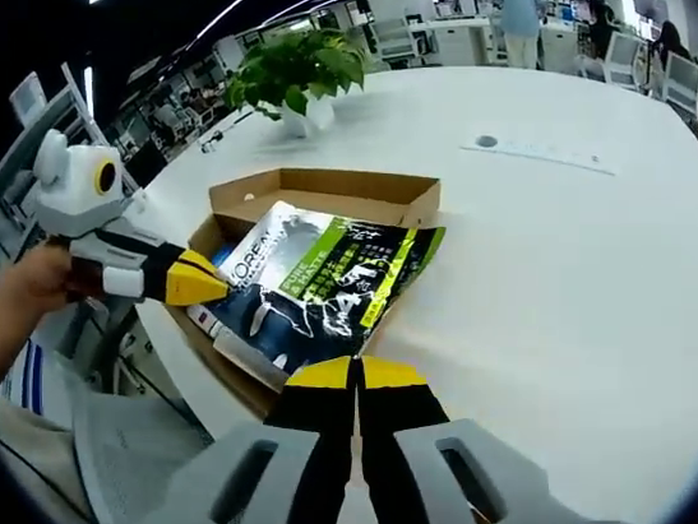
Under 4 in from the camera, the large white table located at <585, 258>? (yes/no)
no
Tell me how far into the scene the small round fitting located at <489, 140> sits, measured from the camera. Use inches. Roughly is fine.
Roughly 16 in from the viewpoint.
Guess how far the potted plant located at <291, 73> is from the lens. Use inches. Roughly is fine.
19 in, roughly.
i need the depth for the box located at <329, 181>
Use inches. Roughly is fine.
Estimated at 16 in.
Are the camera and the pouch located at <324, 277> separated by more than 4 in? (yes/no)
yes
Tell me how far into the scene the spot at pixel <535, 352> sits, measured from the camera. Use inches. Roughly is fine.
The camera is 8 in from the spot at pixel <535, 352>.
